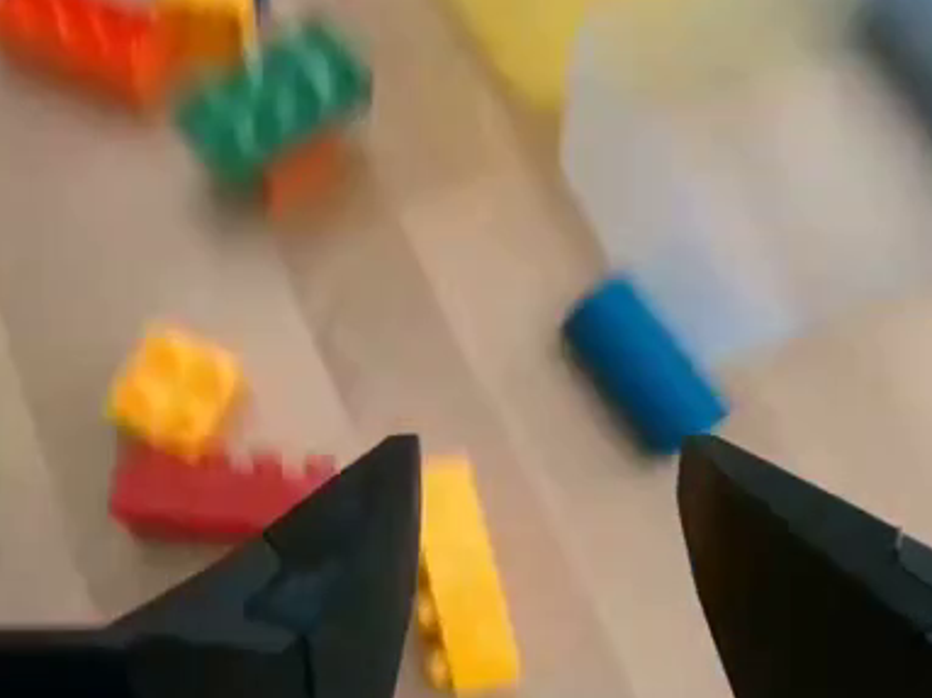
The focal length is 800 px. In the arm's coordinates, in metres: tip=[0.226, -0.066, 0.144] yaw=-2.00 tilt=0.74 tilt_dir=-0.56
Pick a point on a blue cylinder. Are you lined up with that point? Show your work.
Blue cylinder: at (643, 366)
Going straight down, the gripper lands at: (457, 577)
Offset right in the image ≈ 0.062 m
Offset up in the image ≈ 0.070 m
Image right, in the arm's axes = (cos(yaw), sin(yaw)) = (cos(-2.00), sin(-2.00)) = (-0.416, -0.909)
Image up, in the arm's axes = (-sin(yaw), cos(yaw)) = (0.909, -0.416)
Move = offset right * image right + offset up * image up = 0.062 * (-0.416, -0.909) + 0.070 * (0.909, -0.416) = (0.038, -0.085) m
New position = tip + move = (0.226, -0.066) + (0.038, -0.085) = (0.264, -0.151) m
Distance to move = sqrt(0.038^2 + (-0.085)^2) = 0.093 m
Lined up (within 0.02 m)? 0.093 >= 0.02, so no
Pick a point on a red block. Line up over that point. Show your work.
Red block: at (198, 494)
Going straight down, the gripper lands at: (457, 577)
Offset right in the image ≈ -0.074 m
Offset up in the image ≈ 0.021 m
Image right, in the arm's axes = (cos(yaw), sin(yaw)) = (cos(-2.00), sin(-2.00)) = (-0.416, -0.909)
Image up, in the arm's axes = (-sin(yaw), cos(yaw)) = (0.909, -0.416)
Move = offset right * image right + offset up * image up = -0.074 * (-0.416, -0.909) + 0.021 * (0.909, -0.416) = (0.050, 0.059) m
New position = tip + move = (0.226, -0.066) + (0.050, 0.059) = (0.276, -0.007) m
Distance to move = sqrt(0.050^2 + 0.059^2) = 0.077 m
Lined up already (within 0.02 m)? 0.077 >= 0.02, so no
